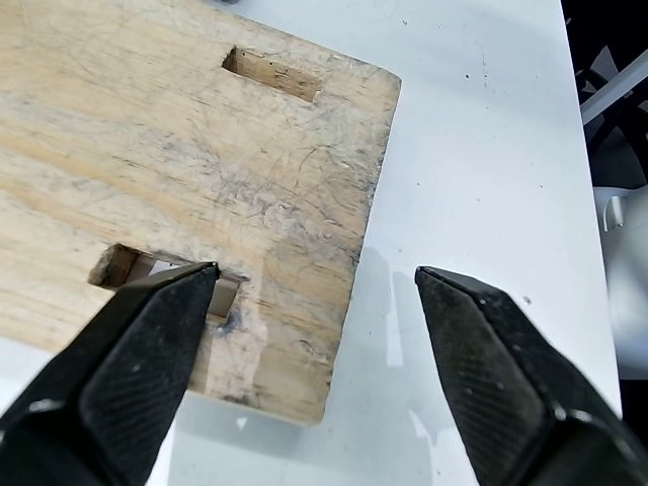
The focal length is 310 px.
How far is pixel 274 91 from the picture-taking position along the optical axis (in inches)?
4.57

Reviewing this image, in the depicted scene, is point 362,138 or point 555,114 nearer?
point 362,138

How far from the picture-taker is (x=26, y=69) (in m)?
0.106

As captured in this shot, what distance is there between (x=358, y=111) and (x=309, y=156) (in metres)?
0.029

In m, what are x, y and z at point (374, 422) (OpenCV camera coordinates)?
(0.018, 0.057, 0.107)

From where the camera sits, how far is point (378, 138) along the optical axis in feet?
0.380

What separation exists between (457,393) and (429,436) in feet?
0.152

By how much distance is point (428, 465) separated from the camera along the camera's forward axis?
4.21 inches

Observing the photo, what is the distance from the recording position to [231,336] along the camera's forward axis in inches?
3.40

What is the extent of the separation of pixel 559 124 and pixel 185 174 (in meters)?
0.215

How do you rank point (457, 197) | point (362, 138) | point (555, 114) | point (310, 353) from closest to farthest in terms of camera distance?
1. point (310, 353)
2. point (362, 138)
3. point (457, 197)
4. point (555, 114)

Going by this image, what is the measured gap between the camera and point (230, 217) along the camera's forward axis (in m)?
0.098

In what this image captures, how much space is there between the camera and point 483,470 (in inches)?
2.48

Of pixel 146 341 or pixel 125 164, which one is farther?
pixel 125 164

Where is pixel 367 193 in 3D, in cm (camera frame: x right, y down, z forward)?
(1.5, -2.3, 10.7)

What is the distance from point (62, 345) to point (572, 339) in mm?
190

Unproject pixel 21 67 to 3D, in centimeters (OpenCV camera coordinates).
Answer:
(-10.8, -6.8, 10.6)

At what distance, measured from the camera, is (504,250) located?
0.480ft

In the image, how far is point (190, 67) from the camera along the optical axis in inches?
4.46

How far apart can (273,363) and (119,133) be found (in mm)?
89

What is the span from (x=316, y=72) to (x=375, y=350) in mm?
111

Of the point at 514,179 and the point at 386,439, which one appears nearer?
the point at 386,439

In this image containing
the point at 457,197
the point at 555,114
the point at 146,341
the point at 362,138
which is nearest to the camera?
the point at 146,341
